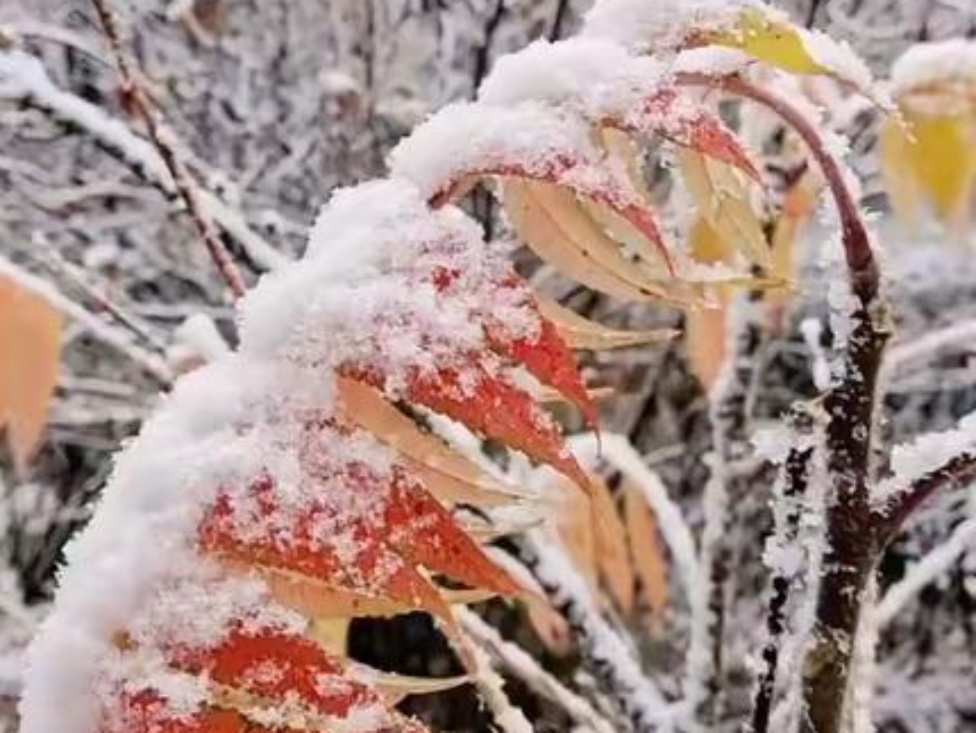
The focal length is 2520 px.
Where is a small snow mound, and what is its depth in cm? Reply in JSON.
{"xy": [668, 7], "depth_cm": 55.9}
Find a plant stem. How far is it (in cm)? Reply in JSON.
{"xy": [843, 477], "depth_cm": 62.0}
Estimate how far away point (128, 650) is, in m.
0.486
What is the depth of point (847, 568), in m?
0.624
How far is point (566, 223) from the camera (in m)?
0.550
